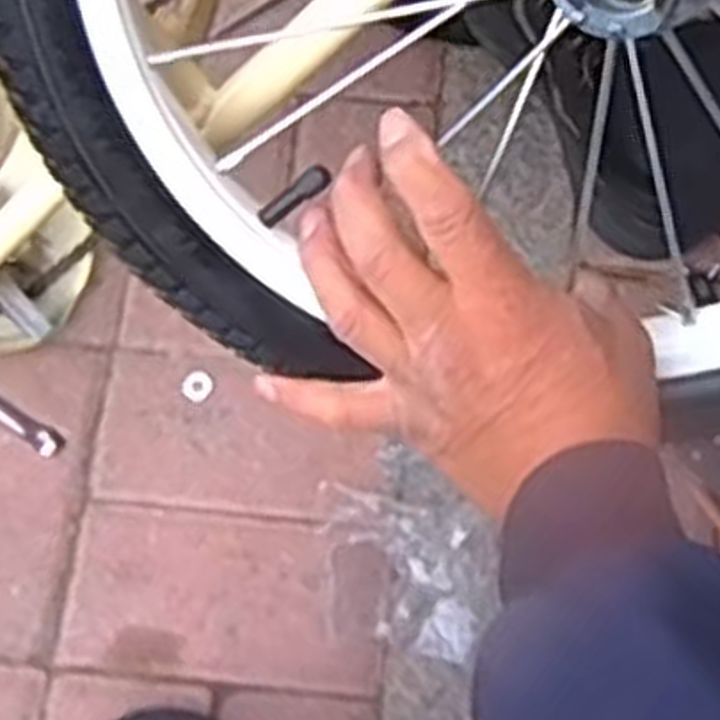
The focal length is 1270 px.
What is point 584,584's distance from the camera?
39.6cm

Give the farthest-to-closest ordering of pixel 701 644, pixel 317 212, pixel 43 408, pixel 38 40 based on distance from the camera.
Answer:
pixel 43 408 → pixel 317 212 → pixel 38 40 → pixel 701 644

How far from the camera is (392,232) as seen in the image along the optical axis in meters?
0.466

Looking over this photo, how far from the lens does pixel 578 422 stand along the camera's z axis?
45.4 cm

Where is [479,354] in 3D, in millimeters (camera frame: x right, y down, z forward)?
(43, -2, 461)

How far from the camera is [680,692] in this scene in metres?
0.352

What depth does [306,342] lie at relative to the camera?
50.1 centimetres

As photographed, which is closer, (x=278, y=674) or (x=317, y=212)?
(x=317, y=212)

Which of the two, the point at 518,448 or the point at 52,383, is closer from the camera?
the point at 518,448

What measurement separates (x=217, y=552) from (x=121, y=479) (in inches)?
3.00

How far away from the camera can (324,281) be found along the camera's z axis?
0.481 m

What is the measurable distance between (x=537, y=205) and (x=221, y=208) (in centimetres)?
43.6

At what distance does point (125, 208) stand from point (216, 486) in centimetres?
37.3

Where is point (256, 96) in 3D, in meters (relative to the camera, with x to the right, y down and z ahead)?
(-0.043, -0.109, 0.520)

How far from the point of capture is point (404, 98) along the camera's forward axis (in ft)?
2.905

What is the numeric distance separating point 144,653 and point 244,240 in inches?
15.09

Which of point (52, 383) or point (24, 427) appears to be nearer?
point (24, 427)

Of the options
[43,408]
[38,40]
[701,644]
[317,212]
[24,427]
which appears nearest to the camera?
[701,644]

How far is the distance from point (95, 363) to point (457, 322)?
434 millimetres

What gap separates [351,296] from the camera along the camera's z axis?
1.566 feet

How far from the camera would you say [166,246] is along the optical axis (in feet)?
1.566

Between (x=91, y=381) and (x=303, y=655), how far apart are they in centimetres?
21.9

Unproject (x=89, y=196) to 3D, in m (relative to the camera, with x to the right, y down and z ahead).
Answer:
(-0.098, -0.060, 0.463)
